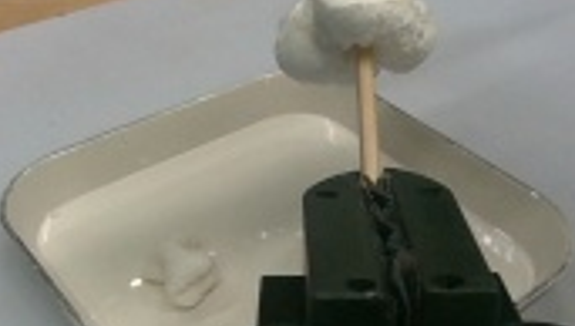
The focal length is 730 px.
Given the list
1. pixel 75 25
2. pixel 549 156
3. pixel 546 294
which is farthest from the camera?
pixel 75 25

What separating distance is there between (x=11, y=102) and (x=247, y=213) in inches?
5.21

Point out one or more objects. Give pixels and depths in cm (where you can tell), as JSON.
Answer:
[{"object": "wooden skewer", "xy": [364, 112]}, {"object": "cream tray", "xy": [58, 203], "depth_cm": 26.6}, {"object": "white marshmallow", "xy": [358, 15], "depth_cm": 17.4}]

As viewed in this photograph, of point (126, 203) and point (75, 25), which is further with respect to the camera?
point (75, 25)

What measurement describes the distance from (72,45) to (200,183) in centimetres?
13.5

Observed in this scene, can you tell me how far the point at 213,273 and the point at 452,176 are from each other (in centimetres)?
9.8

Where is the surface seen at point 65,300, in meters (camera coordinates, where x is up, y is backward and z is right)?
(-0.040, -0.210, -0.064)

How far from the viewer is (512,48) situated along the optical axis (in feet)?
1.227

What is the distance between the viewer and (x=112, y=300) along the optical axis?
0.760 feet

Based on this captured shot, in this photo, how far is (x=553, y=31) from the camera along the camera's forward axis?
388mm

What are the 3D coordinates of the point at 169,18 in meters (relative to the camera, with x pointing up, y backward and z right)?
(0.076, -0.395, -0.062)

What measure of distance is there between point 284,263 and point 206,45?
0.162 metres

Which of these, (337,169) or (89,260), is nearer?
(89,260)

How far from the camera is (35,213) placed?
10.12 inches

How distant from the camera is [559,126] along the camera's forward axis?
31.7cm

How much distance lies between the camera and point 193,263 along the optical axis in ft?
0.735

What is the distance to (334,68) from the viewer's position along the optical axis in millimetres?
185

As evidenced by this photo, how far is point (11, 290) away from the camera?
0.237 meters
